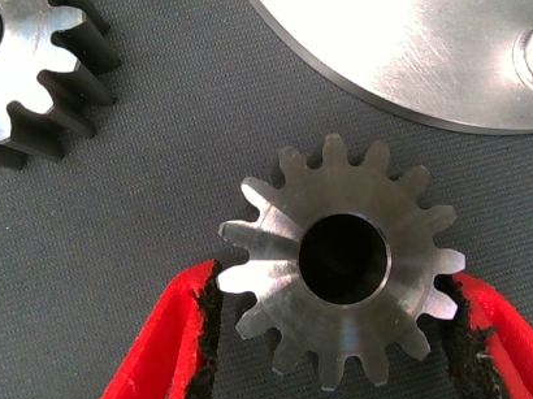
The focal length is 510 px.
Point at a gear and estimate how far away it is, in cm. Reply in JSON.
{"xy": [369, 229], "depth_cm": 9.0}
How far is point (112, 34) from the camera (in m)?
0.110
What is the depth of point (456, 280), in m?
0.091
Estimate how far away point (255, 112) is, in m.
0.110
